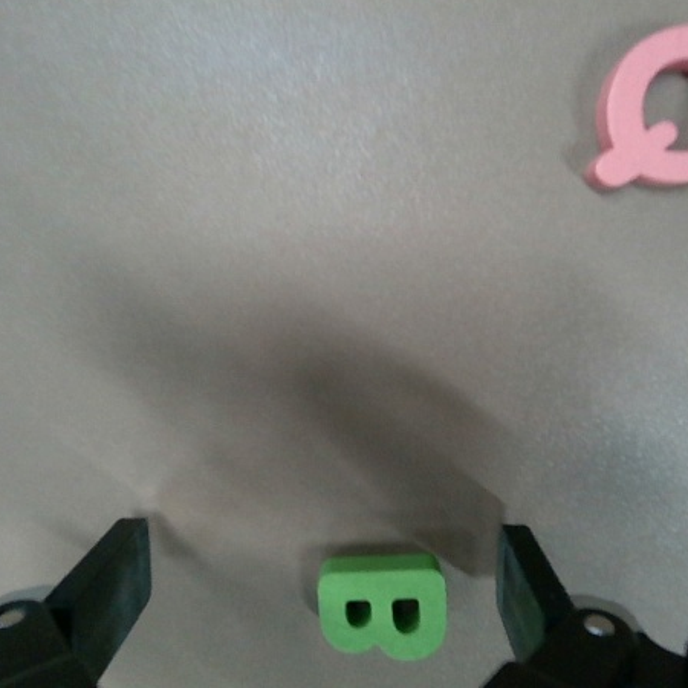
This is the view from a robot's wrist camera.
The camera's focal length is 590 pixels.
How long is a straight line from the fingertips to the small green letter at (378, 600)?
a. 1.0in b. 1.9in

a

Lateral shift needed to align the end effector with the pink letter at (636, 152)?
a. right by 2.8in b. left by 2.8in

a

